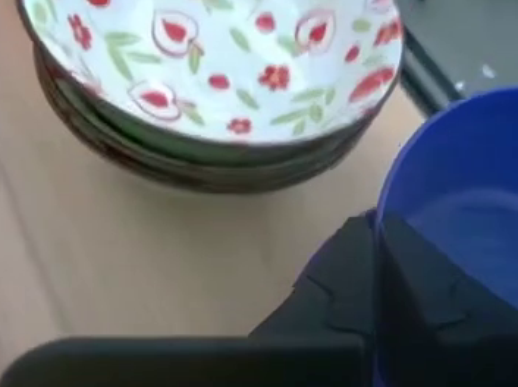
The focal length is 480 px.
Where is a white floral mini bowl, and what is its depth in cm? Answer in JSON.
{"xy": [204, 3], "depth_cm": 19.8}
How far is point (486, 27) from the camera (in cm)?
191.9
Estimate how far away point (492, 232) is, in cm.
15.3
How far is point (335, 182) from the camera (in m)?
0.23
